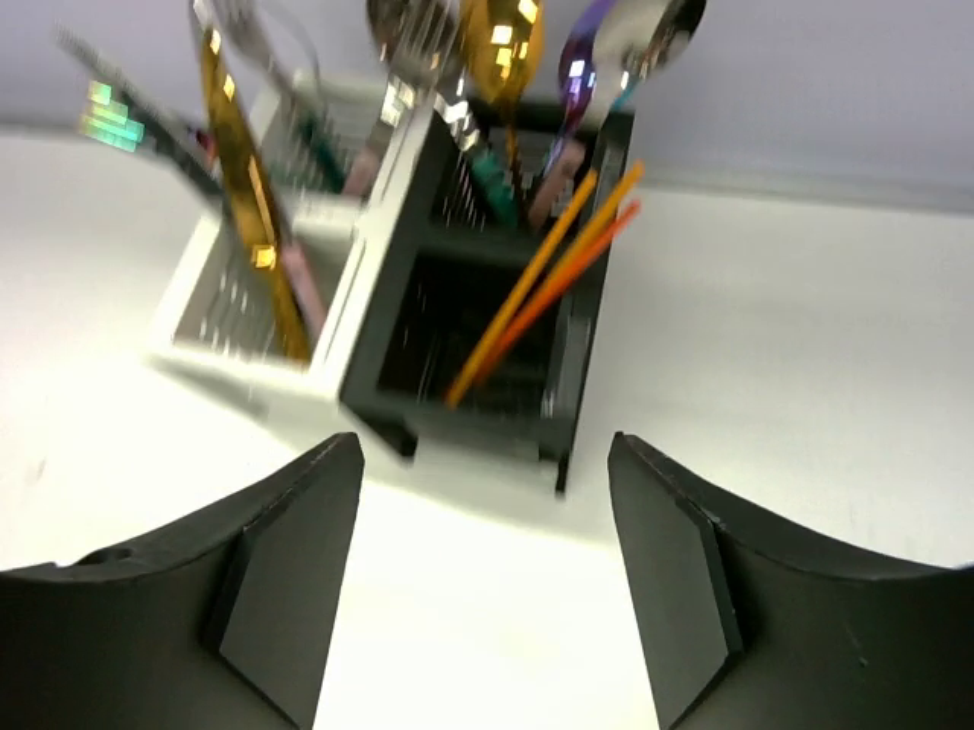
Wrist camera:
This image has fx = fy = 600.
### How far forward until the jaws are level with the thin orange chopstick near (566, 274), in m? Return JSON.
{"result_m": 0.123}

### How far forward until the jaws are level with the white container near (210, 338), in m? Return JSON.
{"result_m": 0.135}

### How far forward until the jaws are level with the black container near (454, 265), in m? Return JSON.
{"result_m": 0.152}

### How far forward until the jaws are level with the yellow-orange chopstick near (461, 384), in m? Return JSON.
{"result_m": 0.126}

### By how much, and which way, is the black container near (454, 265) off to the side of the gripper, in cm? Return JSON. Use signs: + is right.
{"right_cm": -1.5}

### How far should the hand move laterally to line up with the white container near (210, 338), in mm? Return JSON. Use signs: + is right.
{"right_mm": -145}

